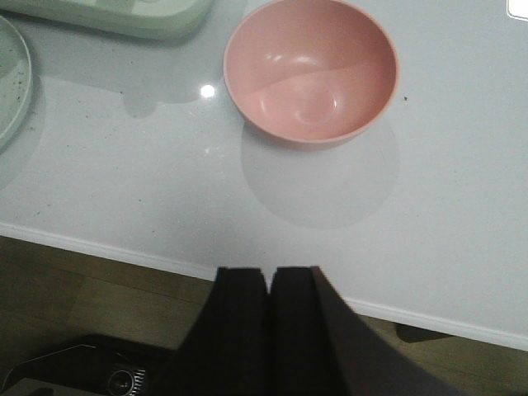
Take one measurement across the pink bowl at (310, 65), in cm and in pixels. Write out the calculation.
Physical span ≈ 13.3 cm
Edges: (224, 72), (397, 72)
Span in pixels = 397 - 224 = 173 px
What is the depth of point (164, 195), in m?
0.338
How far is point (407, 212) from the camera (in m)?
0.335
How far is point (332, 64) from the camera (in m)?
0.358
